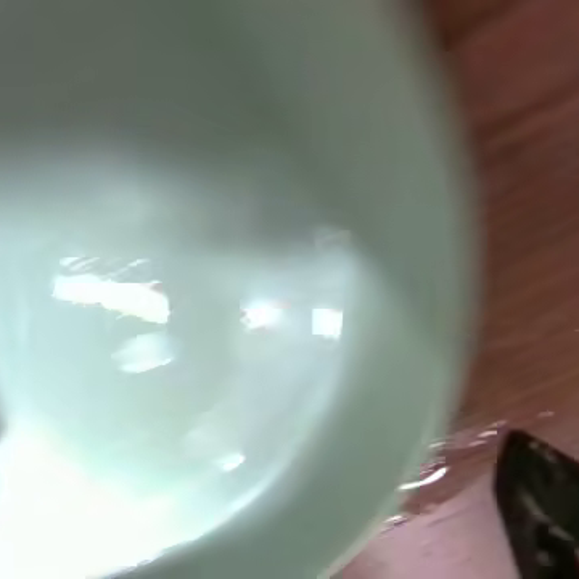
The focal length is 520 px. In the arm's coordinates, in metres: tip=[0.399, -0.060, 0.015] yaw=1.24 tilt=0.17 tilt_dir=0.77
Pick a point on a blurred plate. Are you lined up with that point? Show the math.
Blurred plate: at (177, 274)
Where the gripper would land: (220, 402)
Gap right in the image ≈ -0.008 m
Gap up in the image ≈ 0.031 m
Image right, in the arm's axes = (cos(yaw), sin(yaw)) = (cos(1.24), sin(1.24)) = (0.325, 0.946)
Image up, in the arm's axes = (-sin(yaw), cos(yaw)) = (-0.946, 0.325)
Move = gap right * image right + gap up * image up = -0.008 * (0.325, 0.946) + 0.031 * (-0.946, 0.325) = (-0.032, 0.003) m
Target = tip + move = (0.399, -0.060) + (-0.032, 0.003) = (0.367, -0.057) m
Distance to move = sqrt((-0.032)^2 + 0.003^2) = 0.032 m
Lined up (within 0.02 m)? 0.032 >= 0.02, so no
